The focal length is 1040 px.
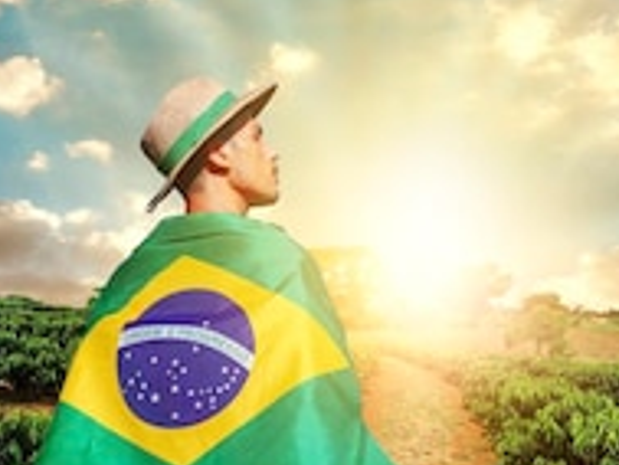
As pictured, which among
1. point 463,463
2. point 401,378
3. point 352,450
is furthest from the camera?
point 401,378

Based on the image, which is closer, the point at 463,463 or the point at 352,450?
the point at 352,450

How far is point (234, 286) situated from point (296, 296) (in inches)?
5.8

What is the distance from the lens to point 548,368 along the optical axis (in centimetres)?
3678

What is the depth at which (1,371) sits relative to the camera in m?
24.7

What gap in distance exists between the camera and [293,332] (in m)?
2.43

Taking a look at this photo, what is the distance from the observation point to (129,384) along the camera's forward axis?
8.48ft

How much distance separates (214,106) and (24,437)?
21.0ft

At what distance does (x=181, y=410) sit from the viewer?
2.48 meters

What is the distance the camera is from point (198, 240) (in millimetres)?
2611

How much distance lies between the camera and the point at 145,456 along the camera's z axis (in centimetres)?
252

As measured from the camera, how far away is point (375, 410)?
24094mm

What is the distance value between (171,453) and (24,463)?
6.26 meters

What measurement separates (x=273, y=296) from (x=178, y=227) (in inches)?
14.7

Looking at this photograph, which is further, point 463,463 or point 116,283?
point 463,463

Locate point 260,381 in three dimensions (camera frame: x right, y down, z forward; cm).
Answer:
(-11, 34, 242)

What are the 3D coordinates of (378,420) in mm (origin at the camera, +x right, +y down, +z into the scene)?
(1493, 4009, 22137)

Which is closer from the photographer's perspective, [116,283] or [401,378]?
[116,283]

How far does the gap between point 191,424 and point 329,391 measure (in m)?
0.33

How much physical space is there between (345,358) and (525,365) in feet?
128

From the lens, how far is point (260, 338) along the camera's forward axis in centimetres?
244

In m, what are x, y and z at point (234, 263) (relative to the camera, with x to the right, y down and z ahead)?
(-0.17, 0.07, 2.52)

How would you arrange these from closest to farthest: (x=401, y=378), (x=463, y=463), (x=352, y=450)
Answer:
(x=352, y=450), (x=463, y=463), (x=401, y=378)
